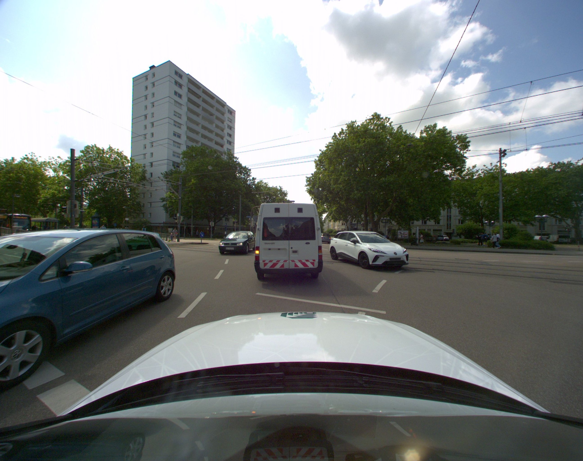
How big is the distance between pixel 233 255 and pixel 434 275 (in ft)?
33.0

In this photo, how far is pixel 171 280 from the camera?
4.96 meters

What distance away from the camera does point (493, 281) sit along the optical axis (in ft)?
21.8

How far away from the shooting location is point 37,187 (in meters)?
54.2

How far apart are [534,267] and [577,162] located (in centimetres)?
5563

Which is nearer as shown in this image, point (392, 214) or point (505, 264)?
point (505, 264)

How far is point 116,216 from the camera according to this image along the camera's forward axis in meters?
53.0

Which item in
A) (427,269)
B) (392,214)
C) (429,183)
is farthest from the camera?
(392,214)

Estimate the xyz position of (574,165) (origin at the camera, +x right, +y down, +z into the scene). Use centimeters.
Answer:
(5241, -1181, 4094)

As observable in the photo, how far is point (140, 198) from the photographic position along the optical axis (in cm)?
6138

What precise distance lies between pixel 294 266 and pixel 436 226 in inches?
3193

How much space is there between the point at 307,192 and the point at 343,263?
81.0 feet

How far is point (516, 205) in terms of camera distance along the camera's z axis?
46330 millimetres

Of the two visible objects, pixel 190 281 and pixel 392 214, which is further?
pixel 392 214

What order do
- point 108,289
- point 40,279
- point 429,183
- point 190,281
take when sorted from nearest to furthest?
point 40,279
point 108,289
point 190,281
point 429,183

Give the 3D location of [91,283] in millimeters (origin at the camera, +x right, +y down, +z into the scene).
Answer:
(-2812, 734, 3000)

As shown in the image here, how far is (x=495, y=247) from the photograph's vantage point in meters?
24.3

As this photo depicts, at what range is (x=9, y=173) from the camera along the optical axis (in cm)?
4810

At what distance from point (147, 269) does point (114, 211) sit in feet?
211

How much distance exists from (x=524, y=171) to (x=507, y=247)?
33434 mm

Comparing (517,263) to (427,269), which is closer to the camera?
(427,269)

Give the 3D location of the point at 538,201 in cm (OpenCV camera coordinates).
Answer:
(5467, -616, 4906)

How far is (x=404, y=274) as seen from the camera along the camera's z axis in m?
7.64
